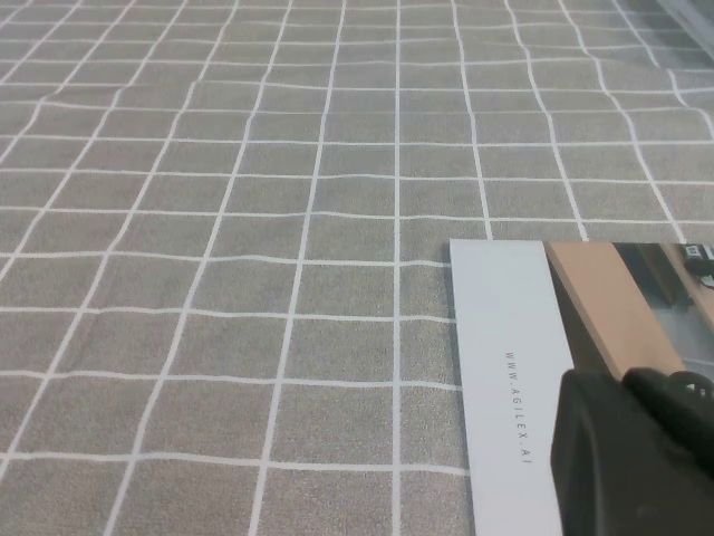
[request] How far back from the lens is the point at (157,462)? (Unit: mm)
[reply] Around 266 millimetres.
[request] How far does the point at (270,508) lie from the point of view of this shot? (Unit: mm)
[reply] 247 millimetres, roughly.
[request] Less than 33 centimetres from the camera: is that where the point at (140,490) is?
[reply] yes
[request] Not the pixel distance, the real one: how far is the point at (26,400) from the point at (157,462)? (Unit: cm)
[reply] Around 7.5 centimetres.
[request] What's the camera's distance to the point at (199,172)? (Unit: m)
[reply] 0.423 metres, roughly.
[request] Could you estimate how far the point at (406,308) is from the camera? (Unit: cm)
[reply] That's 31.7 centimetres.
